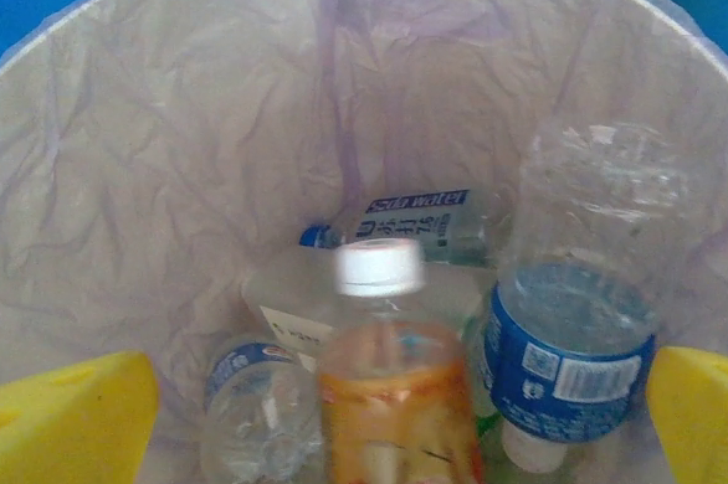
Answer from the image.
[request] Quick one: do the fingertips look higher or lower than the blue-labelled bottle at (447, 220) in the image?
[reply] lower
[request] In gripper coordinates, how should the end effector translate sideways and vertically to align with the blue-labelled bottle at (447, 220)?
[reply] right: 31 millimeters and down: 73 millimeters
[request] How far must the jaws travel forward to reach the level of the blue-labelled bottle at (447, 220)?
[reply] ~195 millimeters
